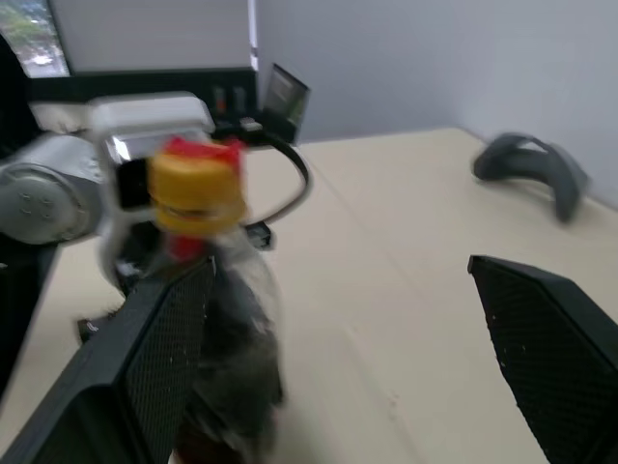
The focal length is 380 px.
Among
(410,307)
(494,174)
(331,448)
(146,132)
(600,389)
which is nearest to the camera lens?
(600,389)

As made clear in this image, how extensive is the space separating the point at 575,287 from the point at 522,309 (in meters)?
0.010

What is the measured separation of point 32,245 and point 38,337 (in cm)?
15.0

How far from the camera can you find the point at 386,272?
17.09 inches

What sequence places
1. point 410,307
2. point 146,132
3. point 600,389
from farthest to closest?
1. point 410,307
2. point 146,132
3. point 600,389

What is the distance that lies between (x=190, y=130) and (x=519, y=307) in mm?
137

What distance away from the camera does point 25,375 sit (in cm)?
32.5

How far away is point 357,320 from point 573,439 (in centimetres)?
31.0

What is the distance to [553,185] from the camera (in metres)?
0.517

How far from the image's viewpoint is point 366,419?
0.288 m

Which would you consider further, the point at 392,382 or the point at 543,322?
the point at 392,382

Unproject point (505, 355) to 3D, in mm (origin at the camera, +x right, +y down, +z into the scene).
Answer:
(46, 28, 88)

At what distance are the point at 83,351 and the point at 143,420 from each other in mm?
15

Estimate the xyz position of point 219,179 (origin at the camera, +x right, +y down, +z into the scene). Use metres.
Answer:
(-0.026, -0.016, 0.115)

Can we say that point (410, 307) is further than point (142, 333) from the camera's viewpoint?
Yes

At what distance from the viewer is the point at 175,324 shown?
0.246 ft

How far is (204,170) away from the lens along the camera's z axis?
0.113m

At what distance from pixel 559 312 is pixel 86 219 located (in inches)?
10.25

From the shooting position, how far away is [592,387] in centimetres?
6.1

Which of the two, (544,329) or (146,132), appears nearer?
(544,329)

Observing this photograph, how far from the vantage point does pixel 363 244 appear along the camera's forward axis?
480mm

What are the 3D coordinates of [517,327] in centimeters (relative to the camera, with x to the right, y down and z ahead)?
(4.6, 2.0, 8.2)

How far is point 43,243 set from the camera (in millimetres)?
254
